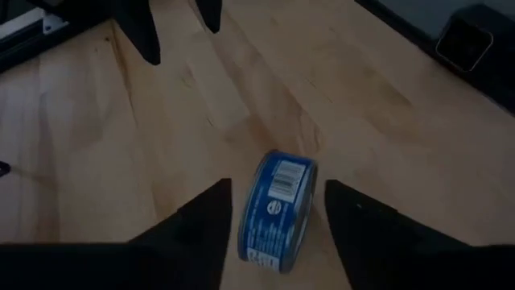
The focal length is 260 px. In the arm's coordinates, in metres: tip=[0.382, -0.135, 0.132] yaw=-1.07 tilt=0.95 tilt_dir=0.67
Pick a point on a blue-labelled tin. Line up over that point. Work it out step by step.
Blue-labelled tin: at (276, 213)
Where the gripper would land: (294, 221)
Error right in the image ≈ -0.010 m
Error up in the image ≈ 0.004 m
Image right, in the arm's axes = (cos(yaw), sin(yaw)) = (cos(-1.07), sin(-1.07)) = (0.480, -0.877)
Image up, in the arm's axes = (-sin(yaw), cos(yaw)) = (0.877, 0.480)
Move = error right × image right + error up × image up = -0.010 × (0.480, -0.877) + 0.004 × (0.877, 0.480) = (-0.001, 0.011) m
Goal = tip + move = (0.382, -0.135) + (-0.001, 0.011) = (0.381, -0.124) m
Distance to move = √((-0.001)² + 0.011²) = 0.011 m
Lined up already (within 0.02 m)? 0.011 < 0.02, so yes
